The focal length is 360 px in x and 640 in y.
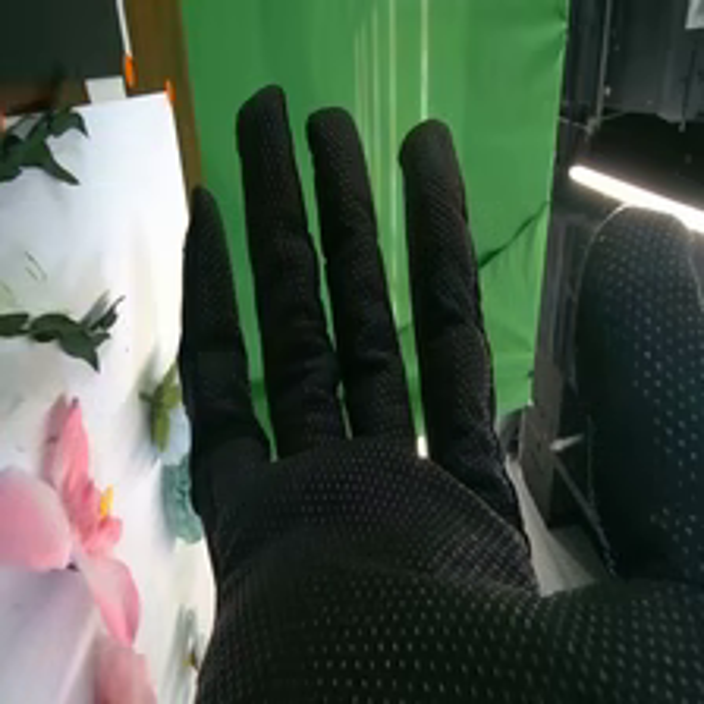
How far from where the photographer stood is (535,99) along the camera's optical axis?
2.673ft

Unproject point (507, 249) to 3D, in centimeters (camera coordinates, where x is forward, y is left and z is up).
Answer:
(83.4, -35.9, 13.2)

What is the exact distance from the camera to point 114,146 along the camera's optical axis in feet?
0.765

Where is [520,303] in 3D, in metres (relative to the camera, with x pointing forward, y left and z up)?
(0.844, -0.394, 0.062)

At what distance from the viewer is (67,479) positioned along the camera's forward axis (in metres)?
0.187

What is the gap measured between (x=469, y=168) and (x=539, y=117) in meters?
0.169

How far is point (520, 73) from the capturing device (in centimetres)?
80.8

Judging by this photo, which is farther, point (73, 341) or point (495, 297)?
point (495, 297)

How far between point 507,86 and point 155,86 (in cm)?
76.6

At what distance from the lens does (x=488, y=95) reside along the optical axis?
2.675ft

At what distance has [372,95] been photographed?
2.707 ft

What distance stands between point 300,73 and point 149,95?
601 mm

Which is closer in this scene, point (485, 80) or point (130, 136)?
point (130, 136)

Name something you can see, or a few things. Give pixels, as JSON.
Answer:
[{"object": "pink flower", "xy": [105, 589]}]

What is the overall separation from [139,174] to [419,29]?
705 mm

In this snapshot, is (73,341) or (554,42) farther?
(554,42)

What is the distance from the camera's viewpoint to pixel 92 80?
215 mm

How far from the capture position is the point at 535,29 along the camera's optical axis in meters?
0.795
